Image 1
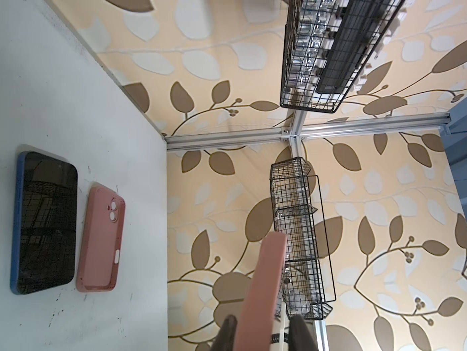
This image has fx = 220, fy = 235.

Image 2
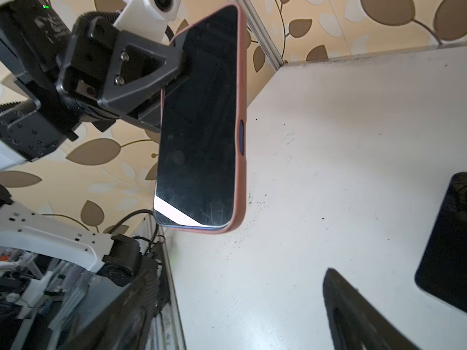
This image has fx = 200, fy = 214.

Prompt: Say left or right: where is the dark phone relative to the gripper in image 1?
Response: Left.

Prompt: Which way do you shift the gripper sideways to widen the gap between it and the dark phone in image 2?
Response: Left.

